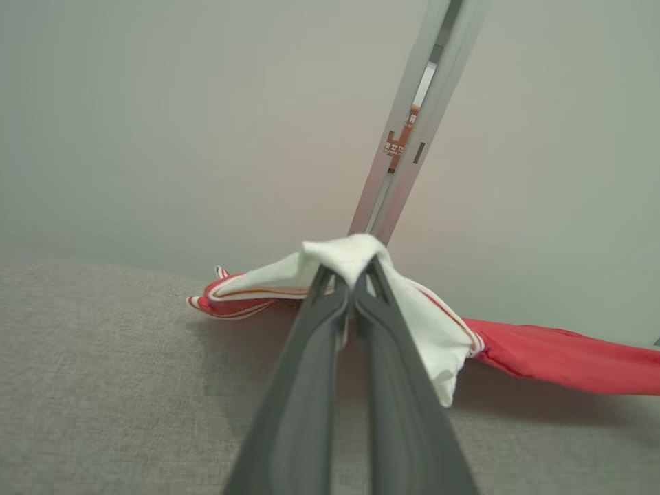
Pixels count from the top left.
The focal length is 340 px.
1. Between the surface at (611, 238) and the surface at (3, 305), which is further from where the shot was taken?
the surface at (611, 238)
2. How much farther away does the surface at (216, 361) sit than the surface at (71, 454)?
67 mm
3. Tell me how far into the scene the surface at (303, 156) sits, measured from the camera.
528 mm
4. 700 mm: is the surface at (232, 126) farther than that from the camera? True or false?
false
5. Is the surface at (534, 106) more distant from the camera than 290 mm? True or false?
true
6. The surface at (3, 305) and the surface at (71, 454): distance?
122 mm
